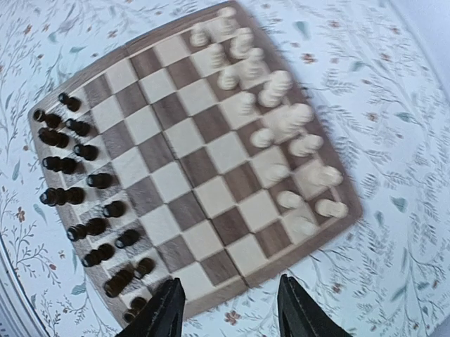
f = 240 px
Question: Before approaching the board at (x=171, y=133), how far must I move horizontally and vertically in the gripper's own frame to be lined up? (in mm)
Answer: Left by 52mm; up by 22mm.

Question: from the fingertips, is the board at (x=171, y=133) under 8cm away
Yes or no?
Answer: No.

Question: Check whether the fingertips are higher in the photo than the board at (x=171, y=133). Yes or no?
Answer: No.

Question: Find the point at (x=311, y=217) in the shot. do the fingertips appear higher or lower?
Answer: Lower.

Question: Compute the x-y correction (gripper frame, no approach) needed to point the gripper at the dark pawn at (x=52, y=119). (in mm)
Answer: Left by 184mm; up by 45mm.

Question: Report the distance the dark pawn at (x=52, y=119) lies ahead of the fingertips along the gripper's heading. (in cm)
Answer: 14.5cm.

